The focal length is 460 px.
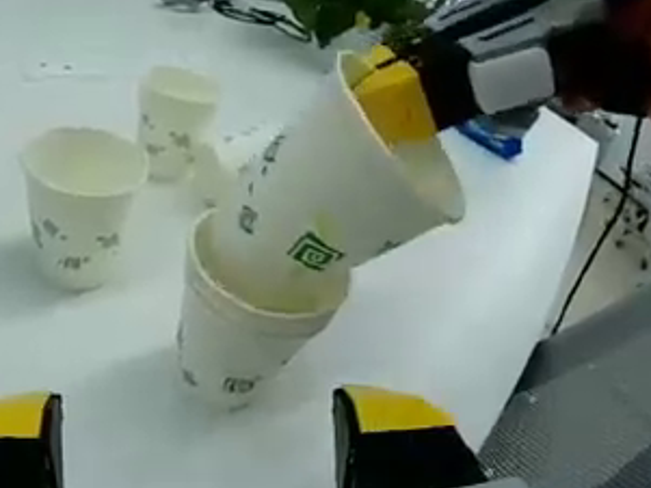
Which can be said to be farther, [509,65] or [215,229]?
[215,229]

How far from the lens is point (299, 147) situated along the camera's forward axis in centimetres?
15.4

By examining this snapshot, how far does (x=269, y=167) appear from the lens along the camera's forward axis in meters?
0.166

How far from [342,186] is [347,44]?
825 millimetres

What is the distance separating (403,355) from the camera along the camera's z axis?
33.0 cm

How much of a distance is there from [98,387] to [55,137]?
0.150m

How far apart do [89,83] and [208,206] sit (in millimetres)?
265

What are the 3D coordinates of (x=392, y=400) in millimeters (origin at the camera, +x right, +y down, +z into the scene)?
(18, 37, 105)

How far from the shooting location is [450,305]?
0.400 metres

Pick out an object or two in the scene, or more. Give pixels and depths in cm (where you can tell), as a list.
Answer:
- upright cup (236, 324): 18.3 cm
- smaller cup (180, 115): 34.1 cm
- grey mesh chair (636, 465)
- held cup (323, 201): 15.2 cm

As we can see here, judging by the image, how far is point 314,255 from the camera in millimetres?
167

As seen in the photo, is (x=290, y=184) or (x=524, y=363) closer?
(x=290, y=184)

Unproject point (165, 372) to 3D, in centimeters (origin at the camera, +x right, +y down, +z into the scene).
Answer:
(-8.7, 7.5, 24.2)

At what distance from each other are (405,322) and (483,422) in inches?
4.07

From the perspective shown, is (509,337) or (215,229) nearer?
(215,229)

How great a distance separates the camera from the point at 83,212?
21.1 cm

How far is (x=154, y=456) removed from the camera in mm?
201

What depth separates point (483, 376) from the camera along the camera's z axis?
34.4 cm
